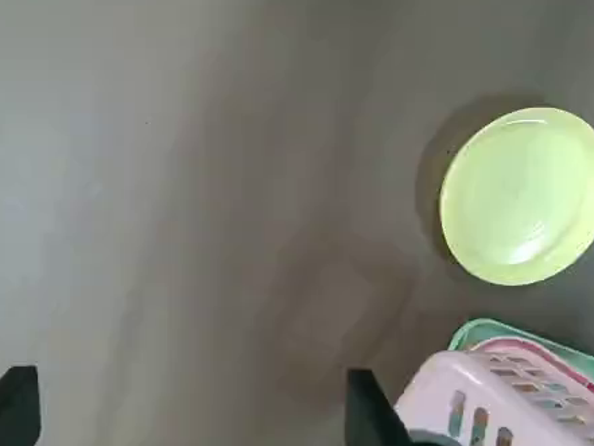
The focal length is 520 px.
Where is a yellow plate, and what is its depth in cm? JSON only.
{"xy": [527, 186], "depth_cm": 54.0}
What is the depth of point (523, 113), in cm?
50.8
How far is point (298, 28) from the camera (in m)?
0.48
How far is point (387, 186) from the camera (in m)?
0.53
